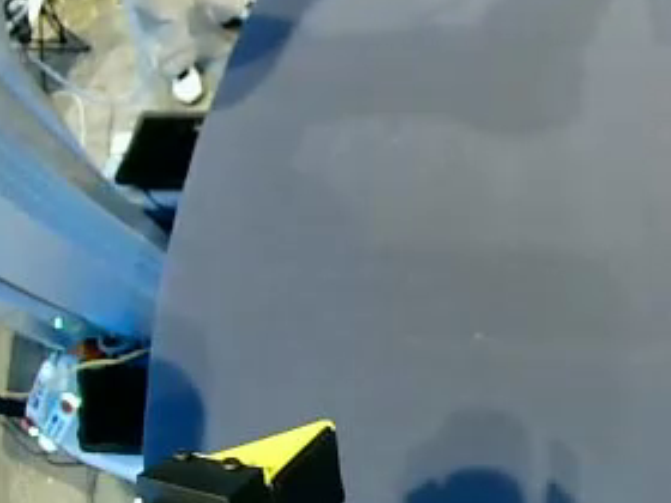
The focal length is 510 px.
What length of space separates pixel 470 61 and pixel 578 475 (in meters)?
0.412

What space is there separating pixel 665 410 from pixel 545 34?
15.91 inches

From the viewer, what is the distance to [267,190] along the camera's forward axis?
1.632 feet

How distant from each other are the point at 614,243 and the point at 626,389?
0.127 metres

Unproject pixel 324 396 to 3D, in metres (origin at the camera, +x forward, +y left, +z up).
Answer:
(0.410, 0.014, -0.118)

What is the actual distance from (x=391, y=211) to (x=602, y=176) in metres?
0.195

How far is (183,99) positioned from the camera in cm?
165.8

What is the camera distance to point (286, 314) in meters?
0.445

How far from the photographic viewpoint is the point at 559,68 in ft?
1.501

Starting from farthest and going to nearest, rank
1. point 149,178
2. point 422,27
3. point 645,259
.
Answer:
point 149,178 > point 422,27 > point 645,259

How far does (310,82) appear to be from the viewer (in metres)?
0.534

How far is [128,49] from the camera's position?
1.933 m

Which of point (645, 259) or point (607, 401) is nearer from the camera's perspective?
point (607, 401)

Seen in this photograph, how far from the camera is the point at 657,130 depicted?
0.403 metres

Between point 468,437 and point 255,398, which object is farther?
point 255,398

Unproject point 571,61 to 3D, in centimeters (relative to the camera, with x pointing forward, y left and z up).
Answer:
(45.7, -23.3, 20.3)

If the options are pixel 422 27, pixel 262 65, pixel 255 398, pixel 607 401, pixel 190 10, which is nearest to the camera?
pixel 607 401

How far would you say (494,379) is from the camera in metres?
0.373

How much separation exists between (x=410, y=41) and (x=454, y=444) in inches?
16.13

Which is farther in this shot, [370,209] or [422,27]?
[422,27]

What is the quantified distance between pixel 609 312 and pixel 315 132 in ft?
1.081

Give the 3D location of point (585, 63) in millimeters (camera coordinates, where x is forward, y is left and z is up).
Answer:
(451, -248, 201)

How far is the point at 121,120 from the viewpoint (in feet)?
5.818
